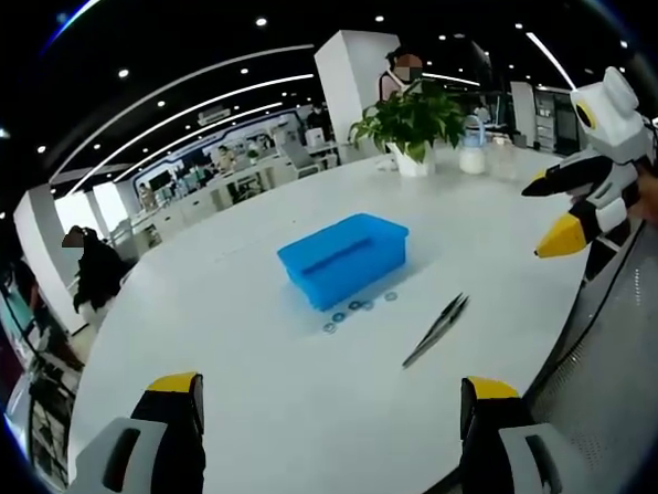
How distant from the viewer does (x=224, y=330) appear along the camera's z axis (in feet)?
1.036

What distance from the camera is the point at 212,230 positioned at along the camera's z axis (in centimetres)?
79.1

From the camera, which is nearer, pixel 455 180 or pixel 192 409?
pixel 192 409

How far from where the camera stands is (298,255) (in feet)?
1.256

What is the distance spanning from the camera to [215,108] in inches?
151.90

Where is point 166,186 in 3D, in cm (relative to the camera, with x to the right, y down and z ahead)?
(-305.6, -120.1, 350.6)

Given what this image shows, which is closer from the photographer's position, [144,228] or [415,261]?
[415,261]

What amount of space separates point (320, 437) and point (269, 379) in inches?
3.68

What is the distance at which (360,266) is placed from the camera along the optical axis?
0.304m

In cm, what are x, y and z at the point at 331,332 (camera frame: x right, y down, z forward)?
(0.3, 10.4, 27.2)

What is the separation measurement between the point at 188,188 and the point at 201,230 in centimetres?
368.7

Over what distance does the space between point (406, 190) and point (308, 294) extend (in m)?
0.492

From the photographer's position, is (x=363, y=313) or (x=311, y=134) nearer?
(x=363, y=313)

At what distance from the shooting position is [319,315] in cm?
30.2

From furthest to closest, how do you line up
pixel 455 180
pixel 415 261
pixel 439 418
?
pixel 455 180 → pixel 415 261 → pixel 439 418

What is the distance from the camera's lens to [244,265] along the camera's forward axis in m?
0.483

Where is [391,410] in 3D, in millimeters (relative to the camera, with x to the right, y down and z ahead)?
(56, 147, 167)

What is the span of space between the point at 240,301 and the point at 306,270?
12.8 centimetres

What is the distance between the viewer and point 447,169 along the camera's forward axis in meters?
0.775

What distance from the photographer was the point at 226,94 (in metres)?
3.543

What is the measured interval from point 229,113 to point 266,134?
0.990 metres

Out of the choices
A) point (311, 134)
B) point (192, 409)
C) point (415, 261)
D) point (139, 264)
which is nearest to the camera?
point (192, 409)

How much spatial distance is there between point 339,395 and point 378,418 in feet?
0.154
